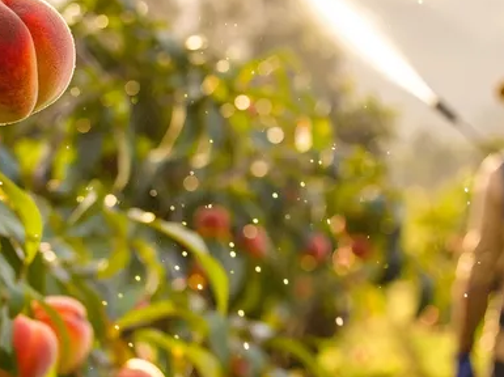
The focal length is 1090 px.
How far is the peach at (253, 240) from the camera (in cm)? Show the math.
Edge pixels: (254, 223), (254, 257)
True size ≈ 7.8 cm
Size in the image = 257 - 223 = 34 px
Depth = focal length × true size / size in the image = 1090 × 7.8 / 34 = 250.1 cm
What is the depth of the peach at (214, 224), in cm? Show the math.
Edge pixels: (193, 223), (231, 223)
True size ≈ 7.7 cm
Size in the image = 231 - 193 = 38 px
Depth = focal length × true size / size in the image = 1090 × 7.7 / 38 = 220.9 cm
